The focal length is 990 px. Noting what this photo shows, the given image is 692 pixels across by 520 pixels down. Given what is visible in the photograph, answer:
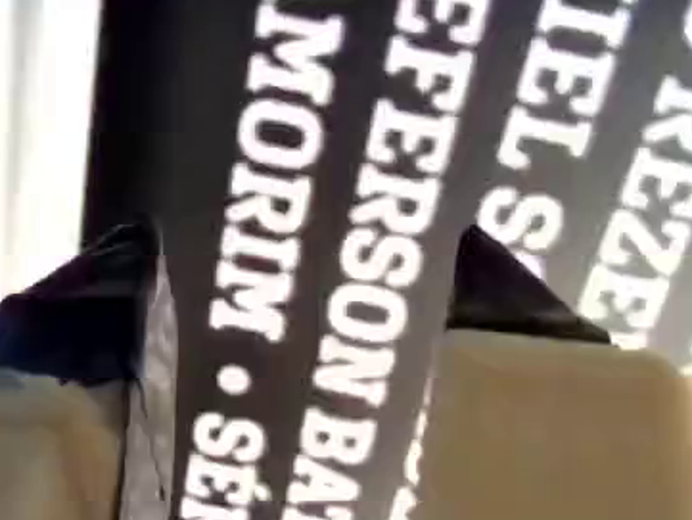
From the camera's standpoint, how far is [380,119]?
0.35 m

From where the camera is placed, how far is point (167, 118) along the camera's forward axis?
35.7 centimetres

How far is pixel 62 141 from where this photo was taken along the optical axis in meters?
0.29

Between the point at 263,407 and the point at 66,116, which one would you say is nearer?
the point at 66,116

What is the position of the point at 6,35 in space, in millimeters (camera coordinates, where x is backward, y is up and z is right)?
(-261, 58, -88)

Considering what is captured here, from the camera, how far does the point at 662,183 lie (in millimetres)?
349

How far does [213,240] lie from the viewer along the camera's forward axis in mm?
375

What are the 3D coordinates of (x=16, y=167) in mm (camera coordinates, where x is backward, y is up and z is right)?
(-281, 26, -93)

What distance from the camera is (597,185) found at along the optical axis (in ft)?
1.15

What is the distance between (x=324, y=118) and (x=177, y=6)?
0.06 metres

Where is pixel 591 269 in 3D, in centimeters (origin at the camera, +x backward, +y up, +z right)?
(-36.3, -0.4, 8.7)

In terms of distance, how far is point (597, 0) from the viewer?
328 millimetres

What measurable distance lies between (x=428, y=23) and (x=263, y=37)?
0.179ft

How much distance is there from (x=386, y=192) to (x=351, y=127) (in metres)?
0.03

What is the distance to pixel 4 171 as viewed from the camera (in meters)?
0.28

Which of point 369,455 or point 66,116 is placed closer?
point 66,116

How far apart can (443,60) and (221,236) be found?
0.10 metres

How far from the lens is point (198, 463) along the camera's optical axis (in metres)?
0.42

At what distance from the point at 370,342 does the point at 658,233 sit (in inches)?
4.35

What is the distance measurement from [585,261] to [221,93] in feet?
0.46
